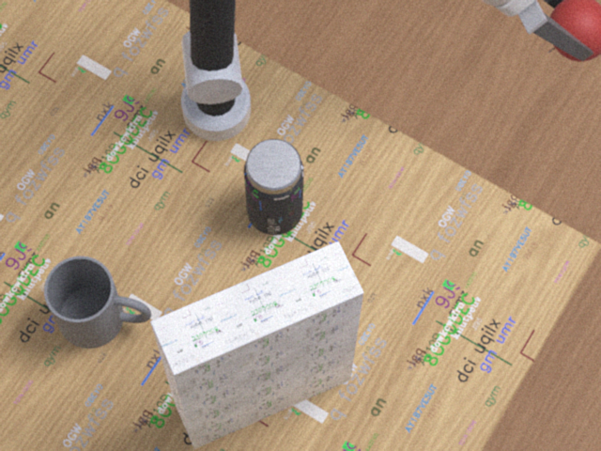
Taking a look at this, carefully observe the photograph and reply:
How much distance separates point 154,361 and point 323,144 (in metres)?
0.320

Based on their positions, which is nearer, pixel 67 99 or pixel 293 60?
pixel 67 99

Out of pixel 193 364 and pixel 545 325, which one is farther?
pixel 545 325

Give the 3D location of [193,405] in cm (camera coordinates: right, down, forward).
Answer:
(-10.2, 17.3, 141.0)

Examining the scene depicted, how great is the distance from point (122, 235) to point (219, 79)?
22.2 cm

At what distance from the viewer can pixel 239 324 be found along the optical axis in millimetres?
1305

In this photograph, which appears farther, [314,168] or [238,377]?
[314,168]

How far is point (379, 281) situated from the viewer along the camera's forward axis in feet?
5.388

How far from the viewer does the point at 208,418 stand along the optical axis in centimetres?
148.1

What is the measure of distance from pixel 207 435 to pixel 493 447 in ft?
2.719

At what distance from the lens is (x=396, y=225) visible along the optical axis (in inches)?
65.59

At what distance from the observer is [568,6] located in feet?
5.296

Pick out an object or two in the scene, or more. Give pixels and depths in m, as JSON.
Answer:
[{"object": "box", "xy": [261, 344], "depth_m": 1.323}]

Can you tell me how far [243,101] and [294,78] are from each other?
0.083 metres

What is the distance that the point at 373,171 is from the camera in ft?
5.543

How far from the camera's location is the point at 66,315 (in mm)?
1621

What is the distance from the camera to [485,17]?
2.527 meters

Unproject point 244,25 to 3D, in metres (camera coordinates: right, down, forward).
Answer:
(-0.096, -0.342, 2.518)
